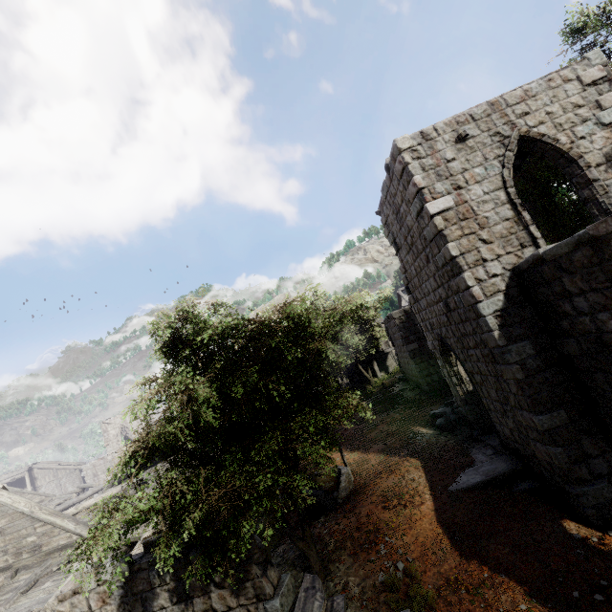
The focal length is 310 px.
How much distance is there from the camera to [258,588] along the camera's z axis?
634 cm

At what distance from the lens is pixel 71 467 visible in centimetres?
4584

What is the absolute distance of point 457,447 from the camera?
38.0ft

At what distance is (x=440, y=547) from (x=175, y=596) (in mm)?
6107

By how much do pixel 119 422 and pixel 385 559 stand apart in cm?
4494

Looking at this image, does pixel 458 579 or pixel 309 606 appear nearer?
pixel 309 606

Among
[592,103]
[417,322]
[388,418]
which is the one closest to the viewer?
[592,103]

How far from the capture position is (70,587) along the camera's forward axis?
6941mm

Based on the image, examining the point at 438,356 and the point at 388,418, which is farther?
the point at 388,418

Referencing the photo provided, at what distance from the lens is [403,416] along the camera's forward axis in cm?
1600

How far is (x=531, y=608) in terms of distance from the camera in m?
5.63

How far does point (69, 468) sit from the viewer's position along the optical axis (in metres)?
45.7

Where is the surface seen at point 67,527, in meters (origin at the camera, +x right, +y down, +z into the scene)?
(-8.91, 8.27, 11.43)

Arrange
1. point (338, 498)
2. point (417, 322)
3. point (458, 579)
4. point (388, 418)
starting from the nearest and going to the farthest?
point (458, 579) < point (338, 498) < point (388, 418) < point (417, 322)

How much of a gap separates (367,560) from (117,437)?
4484 centimetres

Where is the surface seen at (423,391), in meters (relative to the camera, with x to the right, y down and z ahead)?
(7.12, 5.20, 18.61)

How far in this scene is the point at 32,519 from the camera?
11742 mm

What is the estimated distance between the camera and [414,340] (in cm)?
1805

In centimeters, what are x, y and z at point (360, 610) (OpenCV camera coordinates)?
(118, 666, 669)

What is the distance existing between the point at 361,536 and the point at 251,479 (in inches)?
210

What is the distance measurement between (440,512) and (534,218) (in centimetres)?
1139

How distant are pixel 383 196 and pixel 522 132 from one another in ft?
13.9

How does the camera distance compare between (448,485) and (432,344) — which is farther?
(432,344)
